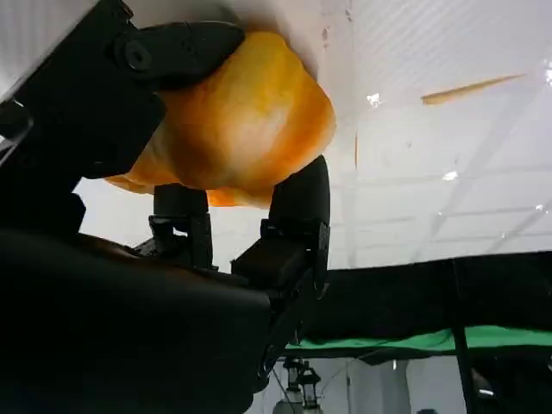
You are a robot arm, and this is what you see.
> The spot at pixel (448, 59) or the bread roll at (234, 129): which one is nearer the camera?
The bread roll at (234, 129).
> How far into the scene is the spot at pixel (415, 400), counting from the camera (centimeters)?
About 132.9 cm.
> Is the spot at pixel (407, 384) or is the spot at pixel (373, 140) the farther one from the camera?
The spot at pixel (407, 384).
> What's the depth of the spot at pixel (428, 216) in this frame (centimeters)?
About 31.3 cm.
